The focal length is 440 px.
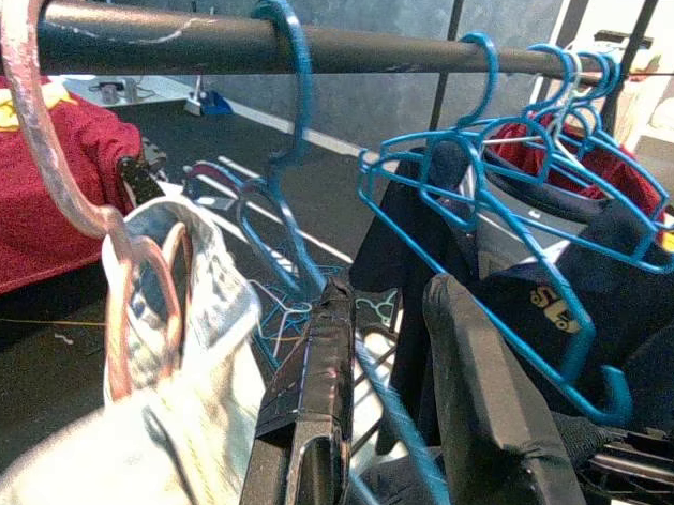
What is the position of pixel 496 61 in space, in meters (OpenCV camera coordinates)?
(0.103, -0.124, 0.279)

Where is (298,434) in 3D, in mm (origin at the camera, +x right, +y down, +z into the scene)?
(-6, 27, 64)

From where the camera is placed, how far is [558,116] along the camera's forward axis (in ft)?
1.297

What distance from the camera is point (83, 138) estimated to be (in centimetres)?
109.2

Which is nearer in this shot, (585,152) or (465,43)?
(465,43)

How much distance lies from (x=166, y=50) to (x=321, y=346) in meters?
0.109

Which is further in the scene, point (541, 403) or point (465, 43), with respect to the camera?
point (465, 43)

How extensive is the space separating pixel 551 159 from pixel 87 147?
1.097 meters

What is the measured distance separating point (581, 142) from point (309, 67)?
41.5 centimetres

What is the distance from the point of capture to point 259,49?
6.17 inches

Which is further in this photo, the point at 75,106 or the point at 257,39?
the point at 75,106

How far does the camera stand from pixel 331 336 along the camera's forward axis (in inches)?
3.31

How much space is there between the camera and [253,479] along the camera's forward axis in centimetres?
6.4

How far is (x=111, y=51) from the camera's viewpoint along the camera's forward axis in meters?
0.125

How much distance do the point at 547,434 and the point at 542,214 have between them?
1.360 ft

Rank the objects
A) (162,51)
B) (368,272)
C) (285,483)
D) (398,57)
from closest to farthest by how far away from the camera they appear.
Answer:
(285,483) < (162,51) < (398,57) < (368,272)

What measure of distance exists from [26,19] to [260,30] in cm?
7.3

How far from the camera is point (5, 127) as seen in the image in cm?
98.7

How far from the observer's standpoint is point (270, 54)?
0.161 meters

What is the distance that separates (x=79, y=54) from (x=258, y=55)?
0.059 metres

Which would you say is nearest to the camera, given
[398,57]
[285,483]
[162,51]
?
[285,483]

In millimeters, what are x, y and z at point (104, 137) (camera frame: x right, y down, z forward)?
(-593, -294, 1104)

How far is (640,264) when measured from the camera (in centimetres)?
34.5
